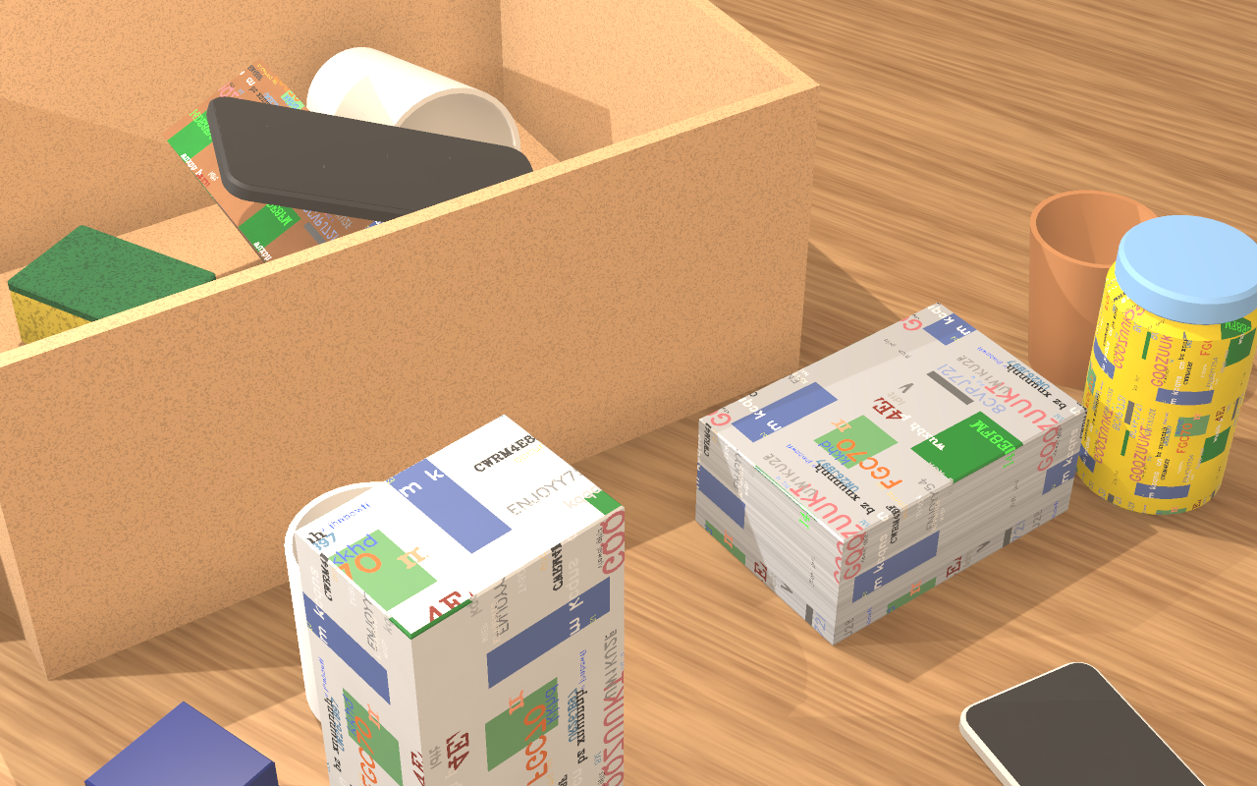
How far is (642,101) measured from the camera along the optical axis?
1064 millimetres

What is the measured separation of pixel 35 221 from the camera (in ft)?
3.56

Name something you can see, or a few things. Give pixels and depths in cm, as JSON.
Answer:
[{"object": "phone", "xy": [347, 161], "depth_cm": 92.5}, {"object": "cup", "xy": [1072, 281], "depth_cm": 97.7}]

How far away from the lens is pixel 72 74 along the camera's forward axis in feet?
3.44

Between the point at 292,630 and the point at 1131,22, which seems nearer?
the point at 292,630

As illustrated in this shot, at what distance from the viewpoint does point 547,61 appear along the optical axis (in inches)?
45.10

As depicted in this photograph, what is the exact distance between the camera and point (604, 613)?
0.73 m

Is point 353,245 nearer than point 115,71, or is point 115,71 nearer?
point 353,245

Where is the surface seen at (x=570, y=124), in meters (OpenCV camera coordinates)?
(-0.033, -0.153, 1.149)

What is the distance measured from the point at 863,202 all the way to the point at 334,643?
53.5 cm

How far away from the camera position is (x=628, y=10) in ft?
3.42

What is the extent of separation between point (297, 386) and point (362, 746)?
0.595 feet

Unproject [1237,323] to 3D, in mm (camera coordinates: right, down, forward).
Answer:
(267, -30, 884)

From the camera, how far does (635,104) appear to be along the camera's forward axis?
1071 millimetres

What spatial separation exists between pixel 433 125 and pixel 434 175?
19.0 cm

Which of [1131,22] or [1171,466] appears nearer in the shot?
[1171,466]

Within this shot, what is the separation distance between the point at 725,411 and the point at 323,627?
259 millimetres

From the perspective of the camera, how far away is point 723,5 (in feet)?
4.34
